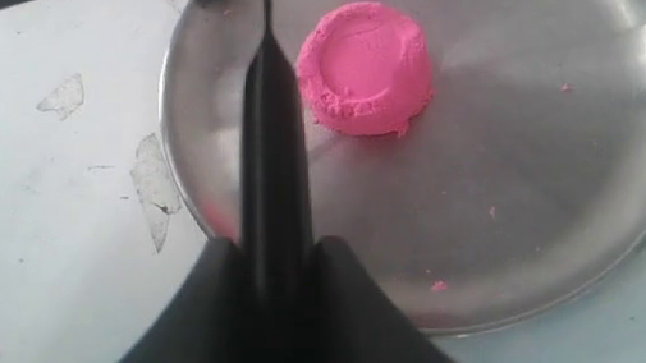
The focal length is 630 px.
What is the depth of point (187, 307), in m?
0.094
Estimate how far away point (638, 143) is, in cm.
30.6
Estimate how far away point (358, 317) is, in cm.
8.8
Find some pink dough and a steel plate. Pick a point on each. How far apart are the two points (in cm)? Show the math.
Pink dough: pixel (363, 64), depth ≈ 32.1 cm
Steel plate: pixel (526, 185), depth ≈ 31.1 cm
Difference across the image ≈ 9.9 cm
Depth difference = 32.1 - 31.1 = 1.0 cm
Distance = sqrt(difference across the image^2 + depth difference^2) = sqrt(9.9^2 + 1.0^2) = 10.0 cm
